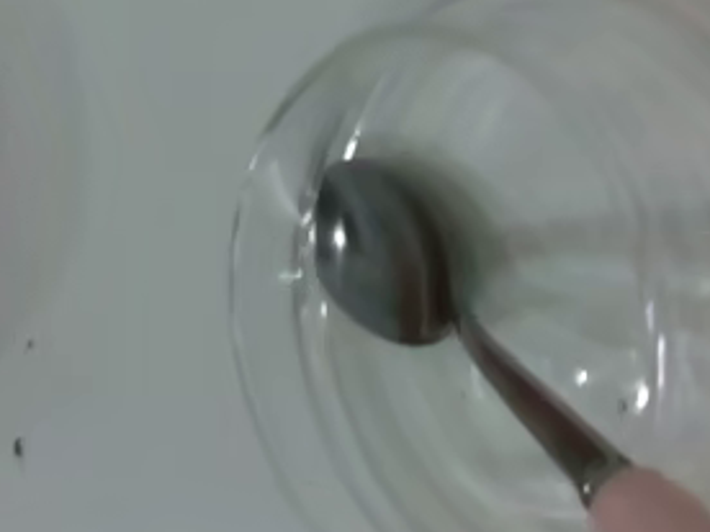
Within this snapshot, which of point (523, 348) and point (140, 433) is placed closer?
point (523, 348)

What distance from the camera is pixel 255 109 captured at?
250 mm

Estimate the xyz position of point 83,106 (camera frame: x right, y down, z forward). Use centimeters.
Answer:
(-5.0, -3.0, 28.8)

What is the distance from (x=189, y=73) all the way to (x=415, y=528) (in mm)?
85

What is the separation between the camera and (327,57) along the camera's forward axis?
236 mm

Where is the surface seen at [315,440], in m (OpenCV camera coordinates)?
(-0.006, 0.028, 0.247)

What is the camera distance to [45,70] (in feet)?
0.97

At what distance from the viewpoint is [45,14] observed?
29.5cm

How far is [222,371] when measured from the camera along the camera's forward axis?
26.3 cm

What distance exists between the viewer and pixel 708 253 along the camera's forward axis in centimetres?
19.0

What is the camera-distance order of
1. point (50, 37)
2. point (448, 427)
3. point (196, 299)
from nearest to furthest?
point (448, 427) < point (196, 299) < point (50, 37)

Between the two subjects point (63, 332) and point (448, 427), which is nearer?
point (448, 427)

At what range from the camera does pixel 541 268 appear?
20.9 centimetres

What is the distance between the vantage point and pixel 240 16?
0.25 m

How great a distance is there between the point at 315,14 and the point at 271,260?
0.04 metres

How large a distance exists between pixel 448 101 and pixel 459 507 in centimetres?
5.7

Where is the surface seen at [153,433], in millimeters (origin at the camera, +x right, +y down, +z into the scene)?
(-36, 30, 281)

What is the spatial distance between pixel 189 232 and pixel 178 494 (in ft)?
0.16

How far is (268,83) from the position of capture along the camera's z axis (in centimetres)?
24.7

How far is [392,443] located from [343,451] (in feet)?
0.04

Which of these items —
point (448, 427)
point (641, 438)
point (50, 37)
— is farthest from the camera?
point (50, 37)

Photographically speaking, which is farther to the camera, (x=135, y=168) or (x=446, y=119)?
(x=135, y=168)
